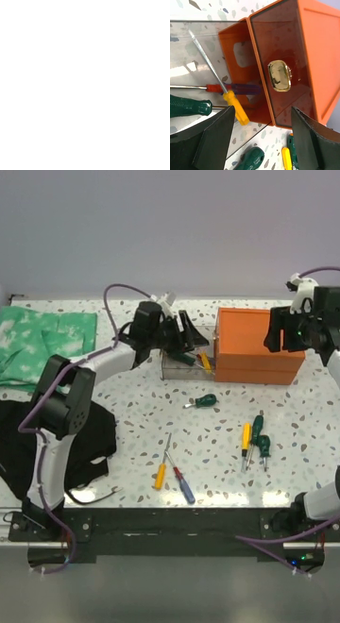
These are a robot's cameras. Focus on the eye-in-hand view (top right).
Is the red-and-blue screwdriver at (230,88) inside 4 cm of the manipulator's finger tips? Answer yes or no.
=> No.
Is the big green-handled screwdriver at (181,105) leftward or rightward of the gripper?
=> Left.
